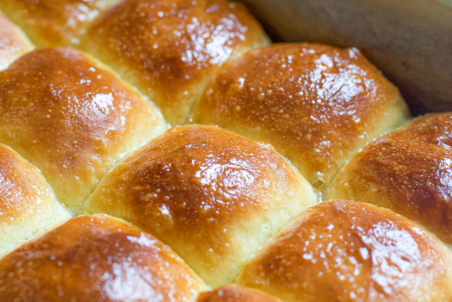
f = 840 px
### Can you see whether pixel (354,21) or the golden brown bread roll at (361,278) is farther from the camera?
pixel (354,21)

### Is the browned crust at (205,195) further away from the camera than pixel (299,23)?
no

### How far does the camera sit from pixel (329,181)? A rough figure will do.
32 cm

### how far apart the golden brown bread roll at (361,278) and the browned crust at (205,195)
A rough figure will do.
6 cm

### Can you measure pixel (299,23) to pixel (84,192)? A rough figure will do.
13 cm

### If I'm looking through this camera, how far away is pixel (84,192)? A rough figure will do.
32 cm

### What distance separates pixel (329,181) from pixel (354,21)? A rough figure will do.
8 cm

